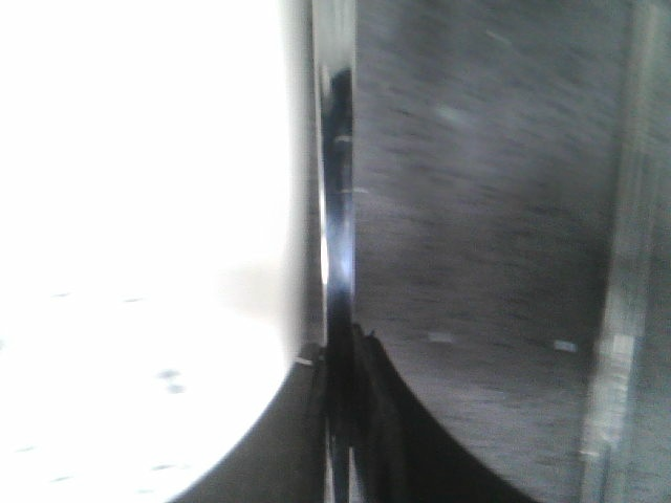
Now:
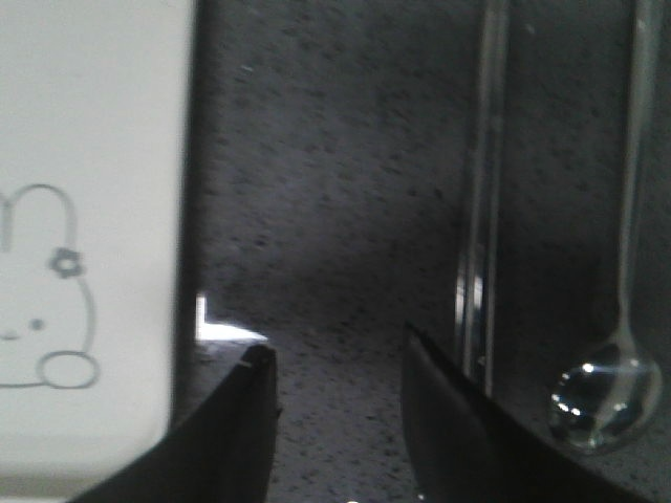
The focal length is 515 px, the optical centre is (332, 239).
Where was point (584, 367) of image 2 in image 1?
out of view
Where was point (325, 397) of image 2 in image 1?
out of view
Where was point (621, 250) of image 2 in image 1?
out of view
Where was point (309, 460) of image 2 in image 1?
out of view
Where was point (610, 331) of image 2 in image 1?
out of view
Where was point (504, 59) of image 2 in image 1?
out of view
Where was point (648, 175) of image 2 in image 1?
out of view
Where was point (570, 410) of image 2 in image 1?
out of view
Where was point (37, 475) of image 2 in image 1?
out of view
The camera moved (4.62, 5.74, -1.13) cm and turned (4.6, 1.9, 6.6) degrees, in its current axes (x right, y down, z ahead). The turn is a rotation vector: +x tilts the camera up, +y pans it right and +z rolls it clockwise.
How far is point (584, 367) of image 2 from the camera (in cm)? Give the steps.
In image 1: out of view, so can't triangulate
Depth by eye ≈ 18.3 cm
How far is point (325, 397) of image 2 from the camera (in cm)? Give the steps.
In image 1: out of view, so can't triangulate
Depth by eye ≈ 18.4 cm
